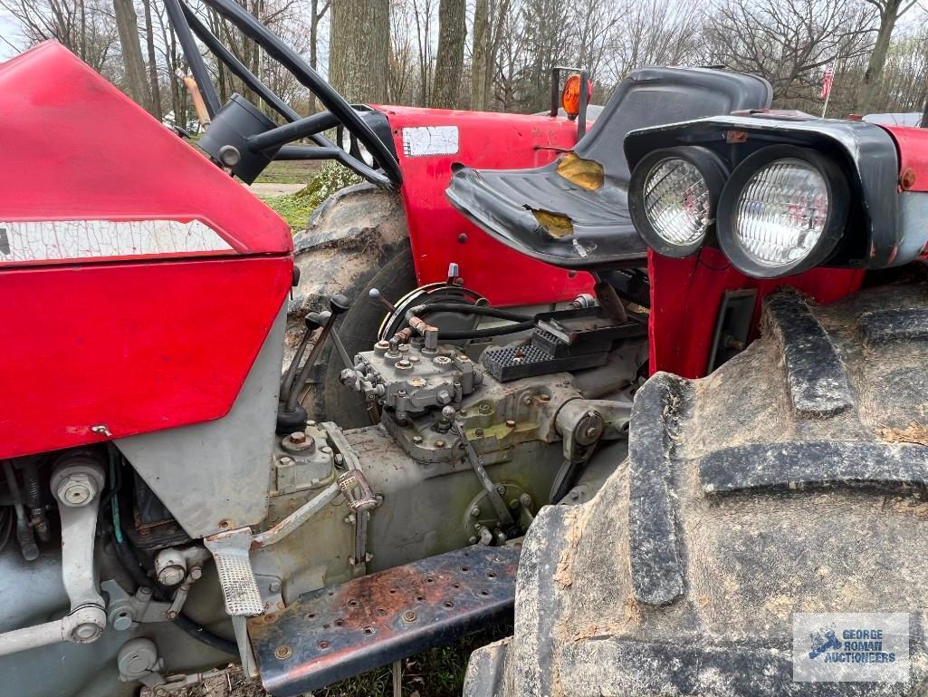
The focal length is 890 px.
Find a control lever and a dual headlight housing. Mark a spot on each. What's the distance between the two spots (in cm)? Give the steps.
Control lever: pixel (313, 354), depth ≈ 134.3 cm
Dual headlight housing: pixel (741, 207), depth ≈ 103.9 cm
Gap across the image ≈ 57.8 cm
Depth gap = 134.3 - 103.9 = 30.4 cm
Distance = sqrt(gap across the image^2 + depth gap^2) = sqrt(57.8^2 + 30.4^2) = 65.3 cm
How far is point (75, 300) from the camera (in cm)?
102.9
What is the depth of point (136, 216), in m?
1.046
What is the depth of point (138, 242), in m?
1.047
